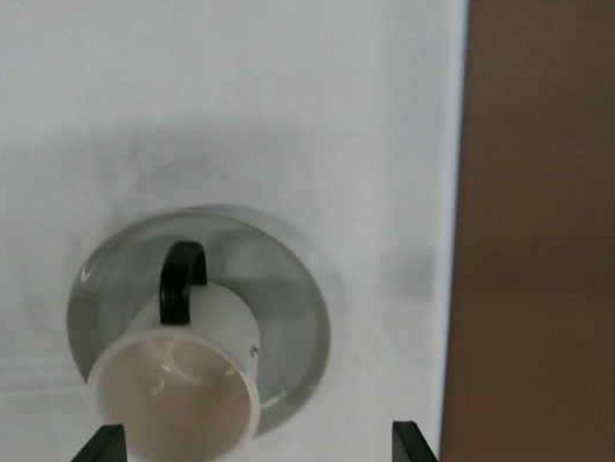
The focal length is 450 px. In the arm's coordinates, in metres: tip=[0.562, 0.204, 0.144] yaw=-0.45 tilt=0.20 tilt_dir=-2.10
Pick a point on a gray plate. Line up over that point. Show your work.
Gray plate: pixel (246, 261)
Spot straight below the gripper: (274, 287)
Gap right in the image ~ -0.019 m
Gap up in the image ~ 0.018 m
Image right, in the arm's axes = (cos(yaw), sin(yaw)) = (cos(-0.45), sin(-0.45)) = (0.900, -0.435)
Image up, in the arm's axes = (-sin(yaw), cos(yaw)) = (0.435, 0.900)
Move = gap right * image right + gap up * image up = -0.019 * (0.900, -0.435) + 0.018 * (0.435, 0.900) = (-0.009, 0.024) m
New position = tip + move = (0.562, 0.204) + (-0.009, 0.024) = (0.553, 0.228) m
Length of the move = sqrt((-0.009)**2 + 0.024**2) = 0.026 m
Lined up before moving (within 0.02 m)? 0.026 >= 0.02, so no
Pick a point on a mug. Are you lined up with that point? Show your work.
Mug: pixel (173, 380)
Spot straight below the gripper: (274, 287)
Gap right in the image ~ -0.073 m
Gap up in the image ~ -0.070 m
Image right, in the arm's axes = (cos(yaw), sin(yaw)) = (cos(-0.45), sin(-0.45)) = (0.900, -0.435)
Image up, in the arm's axes = (-sin(yaw), cos(yaw)) = (0.435, 0.900)
Move = gap right * image right + gap up * image up = -0.073 * (0.900, -0.435) + (-0.070) * (0.435, 0.900) = (-0.096, -0.031) m
New position = tip + move = (0.562, 0.204) + (-0.096, -0.031) = (0.466, 0.173) m
Length of the move = sqrt((-0.096)**2 + (-0.031)**2) = 0.101 m
Lined up (within 0.02 m)? 0.101 >= 0.02, so no
